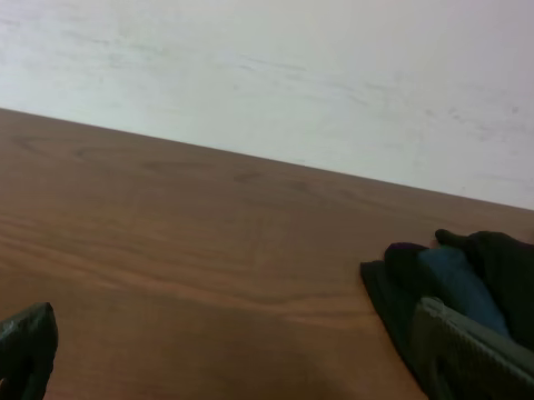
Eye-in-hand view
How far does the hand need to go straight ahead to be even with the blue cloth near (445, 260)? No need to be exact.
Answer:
26 centimetres
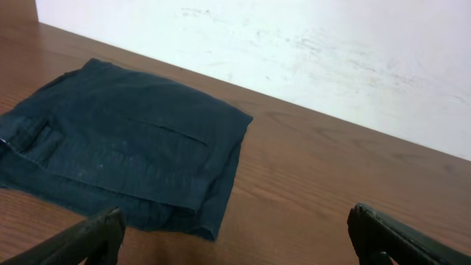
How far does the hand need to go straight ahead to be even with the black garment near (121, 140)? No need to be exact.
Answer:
17 centimetres
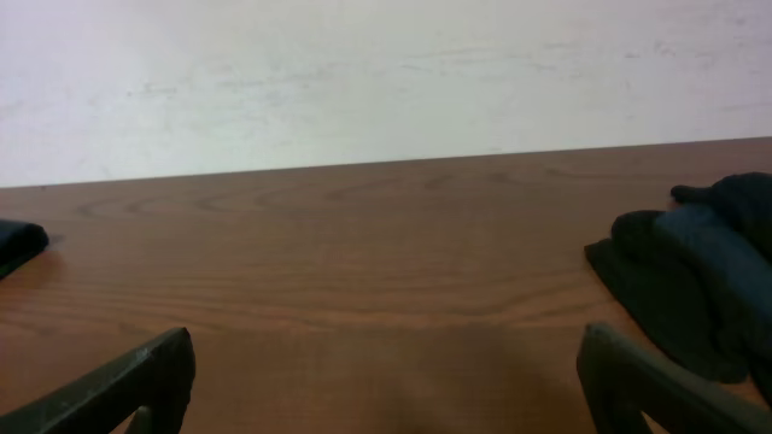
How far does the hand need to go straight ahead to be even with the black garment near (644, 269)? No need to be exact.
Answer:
21 centimetres
